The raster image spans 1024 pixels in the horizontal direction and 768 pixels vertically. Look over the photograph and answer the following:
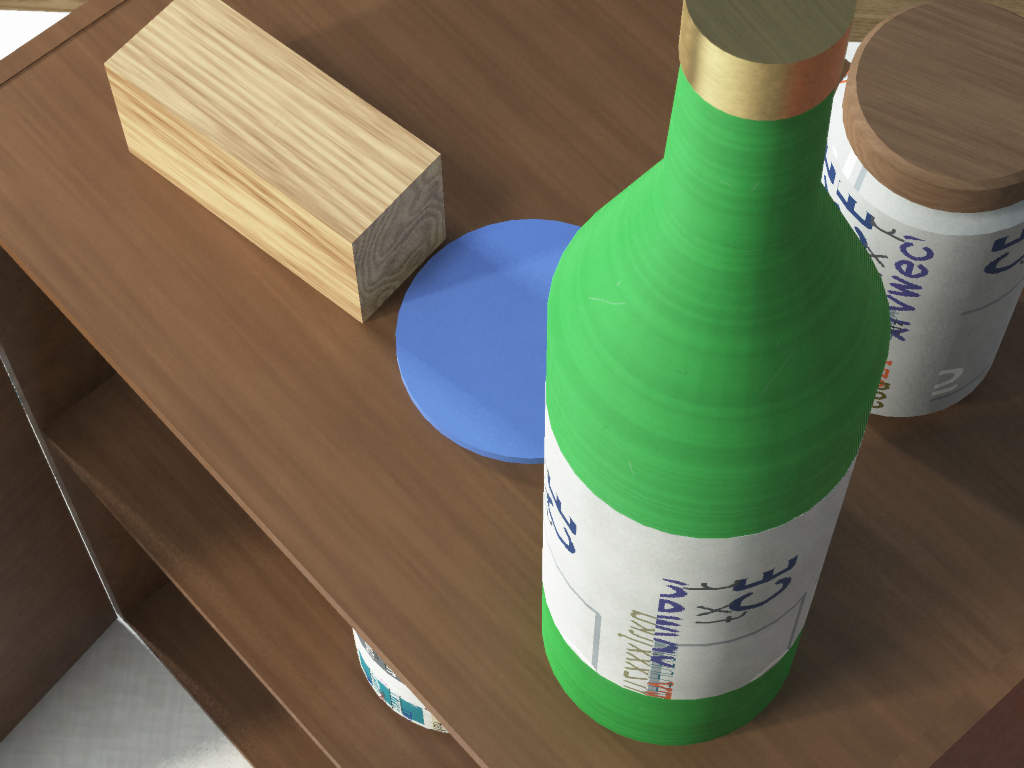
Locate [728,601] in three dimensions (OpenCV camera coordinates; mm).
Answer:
(53, 53, 533)

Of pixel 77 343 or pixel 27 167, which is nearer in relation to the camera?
pixel 27 167

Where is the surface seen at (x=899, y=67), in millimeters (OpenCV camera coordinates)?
(103, -84, 578)

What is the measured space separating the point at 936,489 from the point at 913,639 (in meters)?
0.05

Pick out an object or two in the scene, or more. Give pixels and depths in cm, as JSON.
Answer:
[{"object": "bottle", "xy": [708, 388], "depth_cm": 45.2}]

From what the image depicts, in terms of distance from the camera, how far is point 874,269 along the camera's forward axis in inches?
18.90

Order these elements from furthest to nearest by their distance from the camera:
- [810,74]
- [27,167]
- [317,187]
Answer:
1. [27,167]
2. [317,187]
3. [810,74]

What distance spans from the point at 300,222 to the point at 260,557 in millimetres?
257

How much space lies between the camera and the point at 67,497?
3.232ft

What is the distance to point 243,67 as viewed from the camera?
0.68 meters

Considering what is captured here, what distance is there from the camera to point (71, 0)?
2.45 meters

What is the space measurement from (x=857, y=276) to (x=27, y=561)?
0.62m

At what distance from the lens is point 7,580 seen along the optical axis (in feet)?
3.23

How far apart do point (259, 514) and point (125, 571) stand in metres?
0.43

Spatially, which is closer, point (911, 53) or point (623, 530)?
point (623, 530)

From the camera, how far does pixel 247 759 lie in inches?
42.39

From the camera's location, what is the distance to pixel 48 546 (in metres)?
1.00

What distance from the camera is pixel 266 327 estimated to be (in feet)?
2.28
